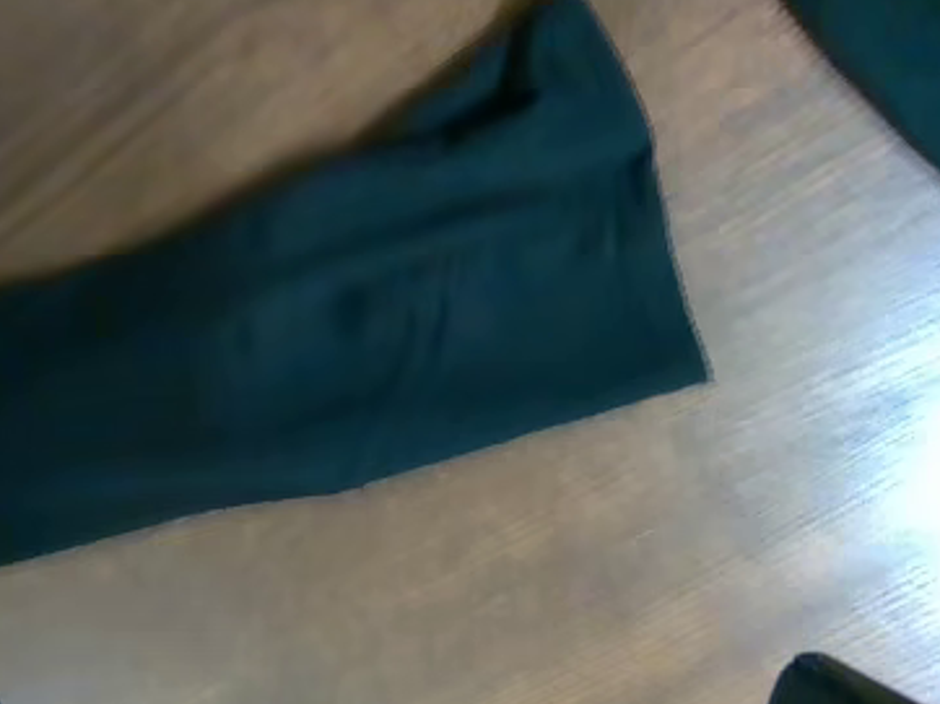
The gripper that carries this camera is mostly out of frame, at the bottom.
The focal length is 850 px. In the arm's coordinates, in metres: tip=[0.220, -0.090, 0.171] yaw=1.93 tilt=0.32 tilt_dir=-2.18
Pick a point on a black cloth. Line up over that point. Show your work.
Black cloth: at (419, 307)
Spot straight below the gripper: (487, 405)
Offset right in the picture ≈ -0.023 m
Offset up in the picture ≈ 0.031 m
Picture right, in the arm's axes = (cos(yaw), sin(yaw)) = (cos(1.93), sin(1.93)) = (-0.352, 0.936)
Picture up, in the arm's axes = (-sin(yaw), cos(yaw)) = (-0.936, -0.352)
Move = offset right * picture right + offset up * picture up = -0.023 * (-0.352, 0.936) + 0.031 * (-0.936, -0.352) = (-0.021, -0.032) m
New position = tip + move = (0.220, -0.090) + (-0.021, -0.032) = (0.199, -0.122) m
Length of the move = sqrt((-0.021)^2 + (-0.032)^2) = 0.038 m
Lined up before the move (within 0.02 m)? 0.038 >= 0.02, so no
